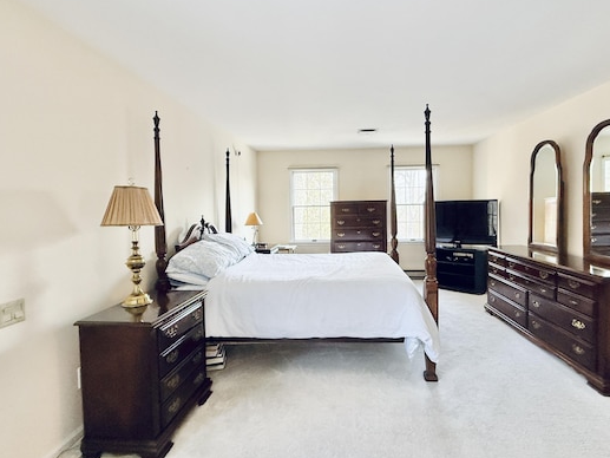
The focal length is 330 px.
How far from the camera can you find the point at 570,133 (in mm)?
3239

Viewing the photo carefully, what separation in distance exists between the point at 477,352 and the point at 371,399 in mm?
1308

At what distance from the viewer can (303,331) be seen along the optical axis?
269 centimetres

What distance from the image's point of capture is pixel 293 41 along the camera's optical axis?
2.13 m

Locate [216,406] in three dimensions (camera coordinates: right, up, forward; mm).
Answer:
(-606, -1236, 2413)

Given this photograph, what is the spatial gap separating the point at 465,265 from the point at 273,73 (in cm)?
408

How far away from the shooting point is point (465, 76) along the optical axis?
2.65 m

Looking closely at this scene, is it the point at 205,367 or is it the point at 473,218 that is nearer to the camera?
the point at 205,367

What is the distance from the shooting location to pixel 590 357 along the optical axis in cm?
242

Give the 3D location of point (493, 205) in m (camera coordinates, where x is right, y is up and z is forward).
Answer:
(2.88, 0.35, 4.84)

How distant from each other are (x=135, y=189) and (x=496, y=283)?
3.88 metres

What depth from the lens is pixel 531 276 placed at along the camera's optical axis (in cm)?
313

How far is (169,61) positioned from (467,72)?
91.1 inches

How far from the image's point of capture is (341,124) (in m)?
4.30

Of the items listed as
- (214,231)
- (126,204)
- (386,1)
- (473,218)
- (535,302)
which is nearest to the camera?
(386,1)

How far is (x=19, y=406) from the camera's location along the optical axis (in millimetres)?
1784

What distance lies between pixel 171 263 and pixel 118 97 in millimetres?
1321

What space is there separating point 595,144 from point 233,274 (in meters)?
3.46

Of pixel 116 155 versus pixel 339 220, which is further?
pixel 339 220

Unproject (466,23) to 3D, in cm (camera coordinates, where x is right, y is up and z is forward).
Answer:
(96, 122, 186)

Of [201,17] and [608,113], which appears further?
[608,113]

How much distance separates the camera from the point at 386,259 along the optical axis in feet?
12.2

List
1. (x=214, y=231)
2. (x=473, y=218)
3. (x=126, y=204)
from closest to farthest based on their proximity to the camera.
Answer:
(x=126, y=204)
(x=214, y=231)
(x=473, y=218)
